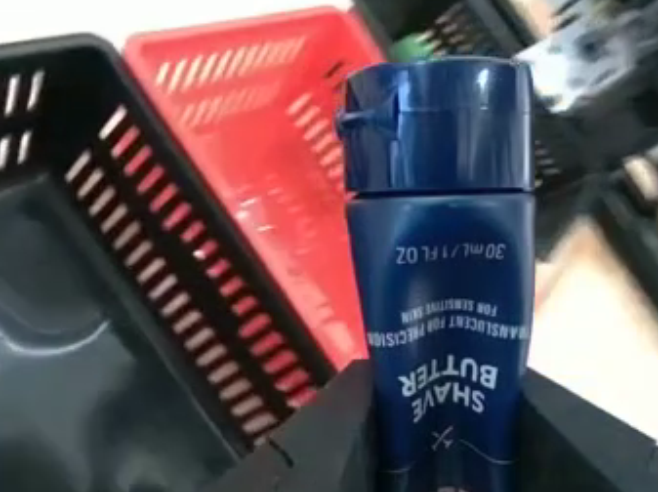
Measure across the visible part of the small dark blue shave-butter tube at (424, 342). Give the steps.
Physical size ≈ 2.2 cm
Edges: (367, 345), (527, 339)
Size in the image = √((527 − 367)² + (345 − 339)²) = 160 px
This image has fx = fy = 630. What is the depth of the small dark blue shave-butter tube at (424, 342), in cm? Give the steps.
Depth = focal length × physical size / size in the image = 630 × 2.2 / 160 = 8.7 cm
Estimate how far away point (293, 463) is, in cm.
7.0
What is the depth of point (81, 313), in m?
0.20
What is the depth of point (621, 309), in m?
0.45
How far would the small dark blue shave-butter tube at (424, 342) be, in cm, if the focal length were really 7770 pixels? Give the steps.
Depth = focal length × physical size / size in the image = 7770 × 2.2 / 160 = 106.8 cm
